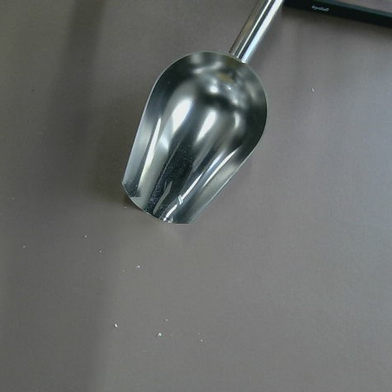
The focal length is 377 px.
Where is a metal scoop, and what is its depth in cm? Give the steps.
Pixel: (198, 139)
Edges: (152, 87), (265, 124)
Size in the image = √((265 − 152)² + (124 − 87)²) = 119 px
True size ≈ 9.5 cm
Distance from the camera = focal length × true size ÷ size in the image = 377 × 9.5 ÷ 119 = 30.1 cm
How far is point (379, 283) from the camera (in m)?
0.351
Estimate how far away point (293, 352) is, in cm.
34.5
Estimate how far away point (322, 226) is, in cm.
34.8
